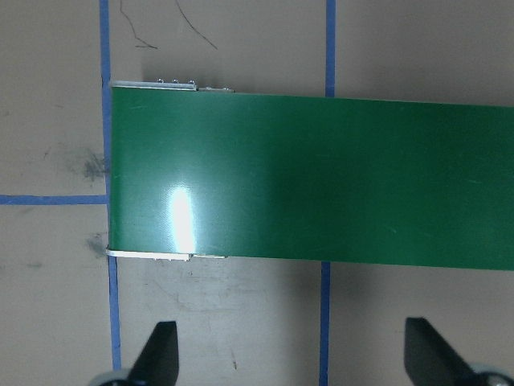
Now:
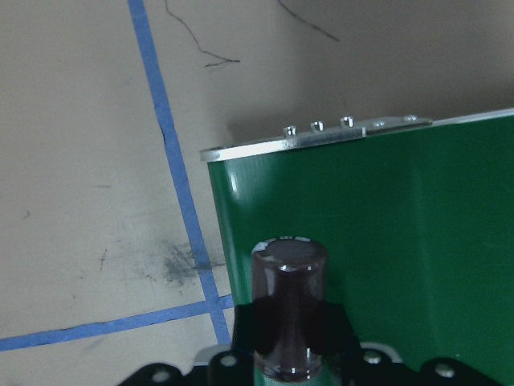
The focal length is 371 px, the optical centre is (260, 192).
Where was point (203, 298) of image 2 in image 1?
[104, 193]
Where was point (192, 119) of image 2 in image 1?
[122, 76]
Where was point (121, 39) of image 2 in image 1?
[90, 21]
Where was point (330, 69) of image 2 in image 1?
[209, 64]
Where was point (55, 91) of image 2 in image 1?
[44, 42]
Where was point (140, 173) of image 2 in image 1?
[83, 102]
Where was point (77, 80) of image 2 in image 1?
[59, 38]
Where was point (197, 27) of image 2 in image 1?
[136, 24]
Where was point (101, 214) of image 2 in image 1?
[53, 123]
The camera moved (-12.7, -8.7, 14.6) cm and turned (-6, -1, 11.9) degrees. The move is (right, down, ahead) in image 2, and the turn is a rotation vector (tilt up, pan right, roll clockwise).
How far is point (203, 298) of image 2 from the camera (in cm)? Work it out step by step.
In image 1: (104, 193)
Lens distortion: small
Without the rotation = (104, 193) rotated by (6, 1, -11.9) degrees = (111, 186)
Shift in y = 186 − 298 = -112 px
Pixels from centre = 186 − 192 = -6 px
Depth = (focal length × move down − pixels from centre × move ahead) ÷ shift = (371 × (-8.7) − (-6) × 14.6) ÷ (-112) = (-3227.7 − (-87.6)) ÷ (-112) = -3140.1 ÷ (-112) = 28.0 cm
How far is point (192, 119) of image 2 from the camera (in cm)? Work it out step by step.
In image 1: (122, 76)
Lens distortion: small
Without the rotation = (122, 76) rotated by (6, 1, -11.9) degrees = (99, 65)
Shift in x = 99 − 192 = -93 px
Pixels from centre = 99 − 260 = -161 px
Depth = (focal length × move right − pixels from centre × move ahead) ÷ shift = (371 × (-12.7) − (-161) × 14.6) ÷ (-93) = (-4711.7 − (-2350.6)) ÷ (-93) = -2361.1 ÷ (-93) = 25.4 cm
